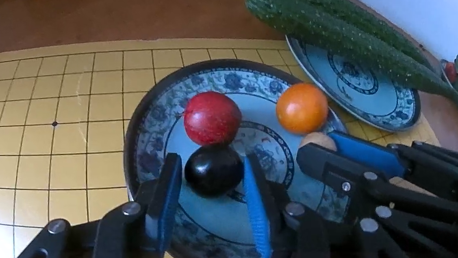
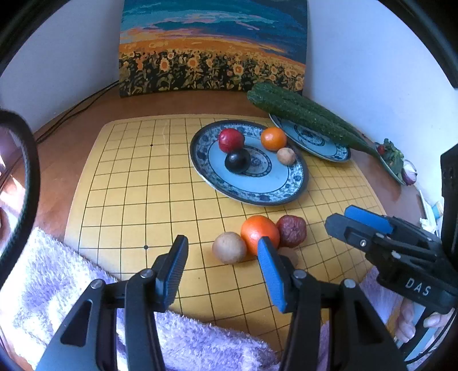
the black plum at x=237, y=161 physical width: 3.0cm.
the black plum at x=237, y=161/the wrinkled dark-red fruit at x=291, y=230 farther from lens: The black plum.
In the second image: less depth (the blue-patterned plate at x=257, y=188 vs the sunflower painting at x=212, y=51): The blue-patterned plate.
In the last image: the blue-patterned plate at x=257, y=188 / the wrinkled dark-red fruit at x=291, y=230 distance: 6.6cm.
